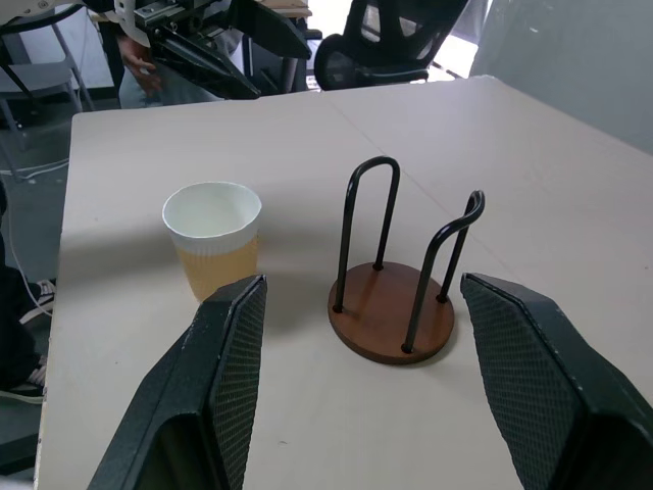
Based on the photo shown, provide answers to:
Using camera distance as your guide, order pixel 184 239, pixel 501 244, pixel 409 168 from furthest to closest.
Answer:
1. pixel 409 168
2. pixel 501 244
3. pixel 184 239

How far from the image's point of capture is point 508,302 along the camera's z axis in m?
0.081

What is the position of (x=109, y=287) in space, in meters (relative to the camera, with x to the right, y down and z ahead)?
(-0.185, 0.037, 0.347)

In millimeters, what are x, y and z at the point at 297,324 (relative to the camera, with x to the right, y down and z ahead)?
(-20, 64, 325)

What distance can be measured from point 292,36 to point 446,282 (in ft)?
0.739

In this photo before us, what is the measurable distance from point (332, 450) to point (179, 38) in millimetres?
275

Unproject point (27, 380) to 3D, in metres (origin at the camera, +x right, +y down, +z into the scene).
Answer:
(-0.757, 0.348, 1.013)

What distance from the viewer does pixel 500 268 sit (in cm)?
38.2

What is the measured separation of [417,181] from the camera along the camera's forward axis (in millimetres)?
500

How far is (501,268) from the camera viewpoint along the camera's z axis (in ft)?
1.254

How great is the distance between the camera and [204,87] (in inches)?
9.82

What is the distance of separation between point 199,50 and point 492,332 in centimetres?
23.8

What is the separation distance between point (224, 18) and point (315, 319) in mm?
244

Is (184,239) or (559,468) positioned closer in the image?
(559,468)

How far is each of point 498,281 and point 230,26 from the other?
0.298m

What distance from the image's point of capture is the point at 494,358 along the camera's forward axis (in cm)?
8.6

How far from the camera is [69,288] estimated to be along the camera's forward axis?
343 millimetres

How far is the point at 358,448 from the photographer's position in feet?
0.827

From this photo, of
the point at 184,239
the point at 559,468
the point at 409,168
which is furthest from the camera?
the point at 409,168

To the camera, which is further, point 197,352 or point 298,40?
point 298,40

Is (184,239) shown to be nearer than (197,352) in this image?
No

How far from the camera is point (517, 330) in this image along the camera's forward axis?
7.6 cm

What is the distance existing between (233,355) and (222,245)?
23.4 centimetres
